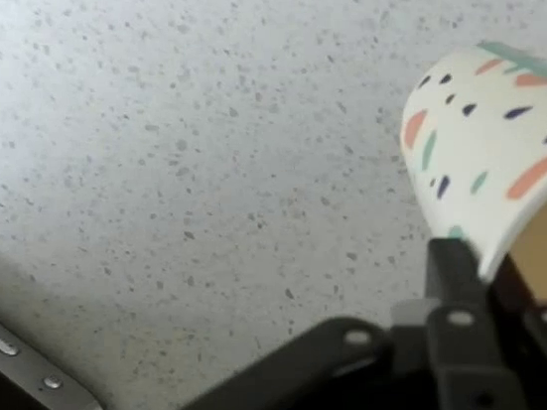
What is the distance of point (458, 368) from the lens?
0.344 ft

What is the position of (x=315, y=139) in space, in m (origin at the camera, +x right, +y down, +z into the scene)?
(0.019, -0.029, 0.320)

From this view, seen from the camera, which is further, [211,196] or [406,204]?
[211,196]

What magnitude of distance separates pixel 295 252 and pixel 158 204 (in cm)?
7.4

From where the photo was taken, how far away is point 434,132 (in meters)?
0.214

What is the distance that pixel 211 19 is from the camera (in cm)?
32.7

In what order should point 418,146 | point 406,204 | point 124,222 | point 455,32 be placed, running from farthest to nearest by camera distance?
point 124,222
point 406,204
point 455,32
point 418,146

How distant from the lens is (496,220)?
15.0 cm

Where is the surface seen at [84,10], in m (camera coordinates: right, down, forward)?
(-0.088, -0.092, 0.354)

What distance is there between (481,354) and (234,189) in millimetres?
236

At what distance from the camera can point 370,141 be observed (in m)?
0.310

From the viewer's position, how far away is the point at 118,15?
346 mm

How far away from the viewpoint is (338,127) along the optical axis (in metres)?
0.314

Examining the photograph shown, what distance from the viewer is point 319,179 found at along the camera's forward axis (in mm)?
323

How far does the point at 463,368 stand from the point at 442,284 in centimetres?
4.0

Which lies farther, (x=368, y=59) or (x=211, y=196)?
(x=211, y=196)

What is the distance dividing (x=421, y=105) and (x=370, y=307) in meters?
0.122

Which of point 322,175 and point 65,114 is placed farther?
point 65,114

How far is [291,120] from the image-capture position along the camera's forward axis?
323 mm

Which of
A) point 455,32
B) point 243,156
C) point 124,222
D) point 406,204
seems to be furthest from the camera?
point 124,222

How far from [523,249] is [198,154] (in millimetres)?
172

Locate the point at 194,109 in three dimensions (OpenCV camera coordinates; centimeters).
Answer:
(-3.6, -4.4, 34.1)

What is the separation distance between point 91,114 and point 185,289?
0.319 ft
